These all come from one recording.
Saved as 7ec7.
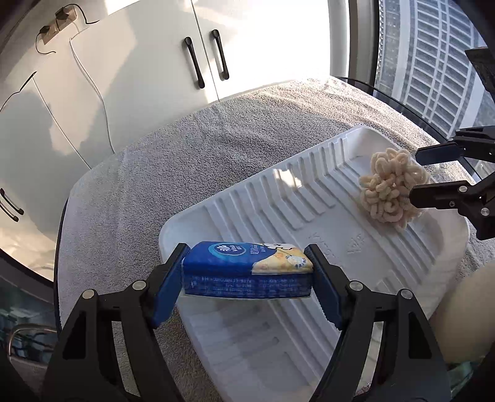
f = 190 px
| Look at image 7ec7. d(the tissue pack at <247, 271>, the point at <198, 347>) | 0.069 meters |
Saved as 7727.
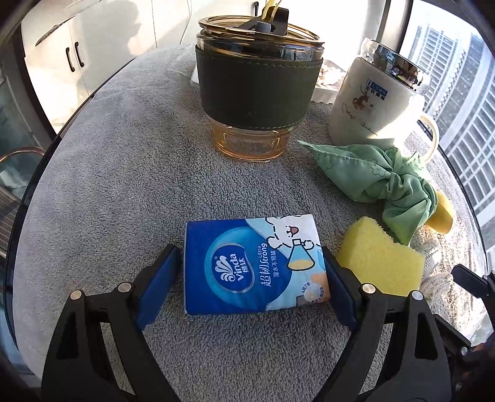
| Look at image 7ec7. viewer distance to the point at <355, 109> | 0.275 meters |
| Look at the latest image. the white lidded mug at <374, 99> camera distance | 0.117 meters |
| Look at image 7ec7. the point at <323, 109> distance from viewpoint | 0.280 meters |
